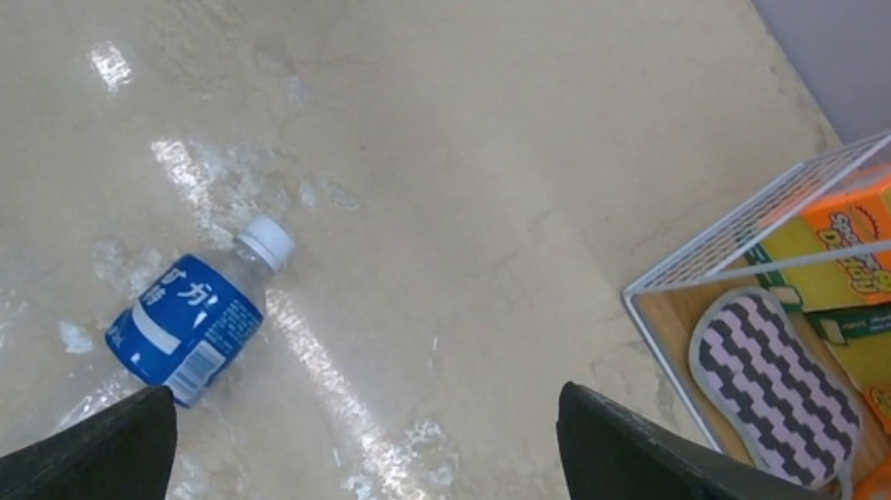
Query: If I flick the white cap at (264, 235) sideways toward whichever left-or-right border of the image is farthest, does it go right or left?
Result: right
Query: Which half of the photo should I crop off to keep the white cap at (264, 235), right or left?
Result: right
